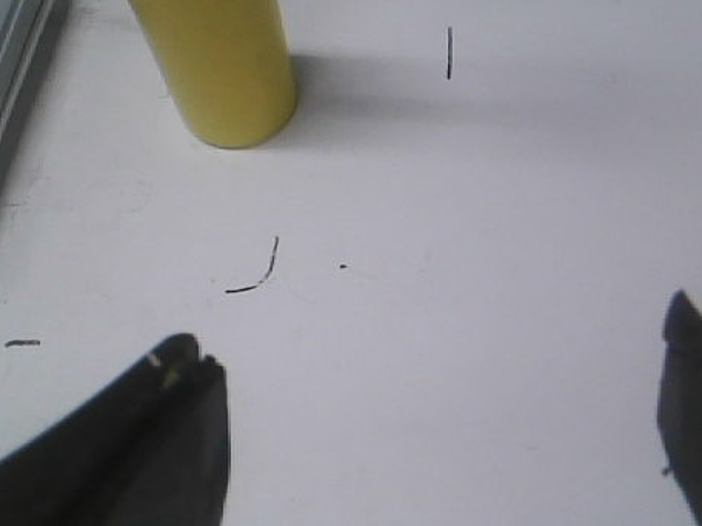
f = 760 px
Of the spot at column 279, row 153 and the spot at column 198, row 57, the spot at column 279, row 153 is lower.
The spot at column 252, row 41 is 78mm above the table.
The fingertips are 231mm off the table.
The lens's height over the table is 347mm.
